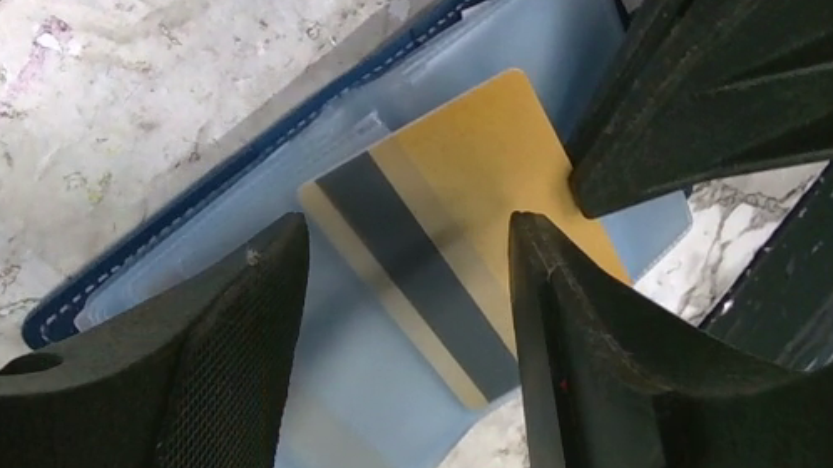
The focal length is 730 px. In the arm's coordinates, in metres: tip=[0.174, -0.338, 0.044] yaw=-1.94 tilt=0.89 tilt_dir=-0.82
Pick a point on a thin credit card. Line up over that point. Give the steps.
Thin credit card: at (413, 204)
Going straight down, the gripper lands at: (387, 218)
Gap right in the picture ≈ 0.005 m
Gap up in the picture ≈ 0.003 m
Picture right, in the arm's axes = (cos(yaw), sin(yaw)) = (cos(-1.94), sin(-1.94)) = (-0.361, -0.933)
Picture up, in the arm's axes = (-sin(yaw), cos(yaw)) = (0.933, -0.361)
Move = gap right * picture right + gap up * picture up = 0.005 * (-0.361, -0.933) + 0.003 * (0.933, -0.361) = (0.001, -0.006) m
Goal = tip + move = (0.174, -0.338) + (0.001, -0.006) = (0.175, -0.344) m
Length of the move = sqrt(0.001^2 + (-0.006)^2) = 0.006 m
Lined up already (within 0.02 m)? 0.006 < 0.02, so yes
